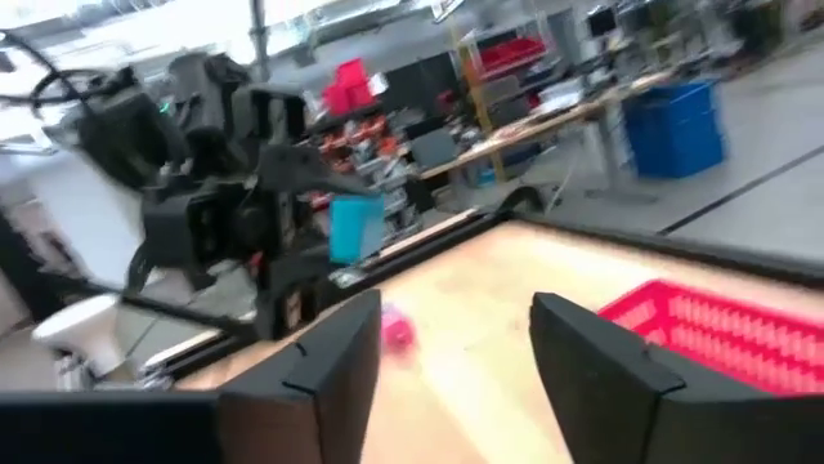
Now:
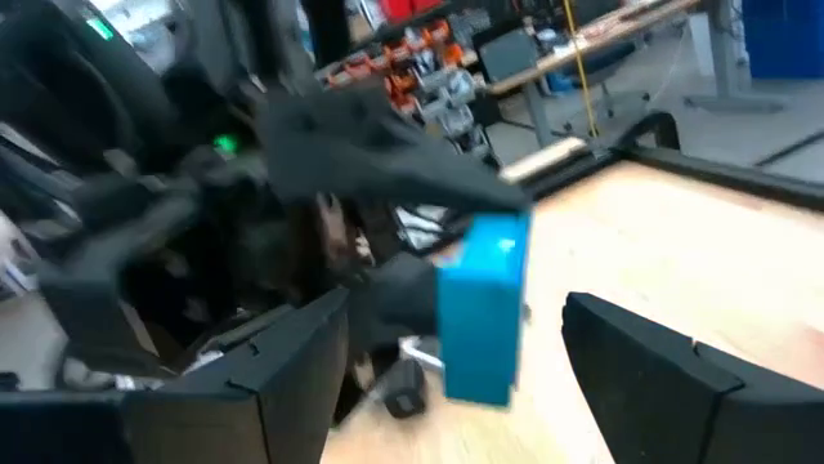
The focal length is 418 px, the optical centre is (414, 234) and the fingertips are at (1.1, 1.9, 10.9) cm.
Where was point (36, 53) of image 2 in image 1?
[138, 117]
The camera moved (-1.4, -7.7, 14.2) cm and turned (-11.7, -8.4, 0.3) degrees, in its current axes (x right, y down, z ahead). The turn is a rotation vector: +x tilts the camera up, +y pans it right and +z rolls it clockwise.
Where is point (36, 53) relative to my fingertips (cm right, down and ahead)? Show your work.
Match in image 1: (138, 117)
Lens distortion: small
Without the rotation = (138, 117) rotated by (11.7, 8.4, -0.3) degrees = (201, 34)
Parallax in x = 201 − 36 = 165 px
Pixels from centre = 201 − 414 = -213 px
Depth = (focal length × move right − pixels from centre × move ahead) ÷ parallax = (418 × (-1.4) − (-213) × 14.2) ÷ 165 = (-585.2 − (-3024.6)) ÷ 165 = 2439.4 ÷ 165 = 14.8 cm
Right of the camera = (x − centre x) × depth ÷ focal length = (36 − 414) × 14.8 ÷ 418 = -13.4 cm
Down from the camera = (y − centre y) × depth ÷ focal length = (53 − 234) × 14.8 ÷ 418 = -6.4 cm
Offset = (right, down, depth) − fingertips = (-13.4, -6.4, 14.8) − (1.1, 1.9, 10.9) = (-14.5, -8.3, 3.9) cm
Would closing now pinch that exact spot? no
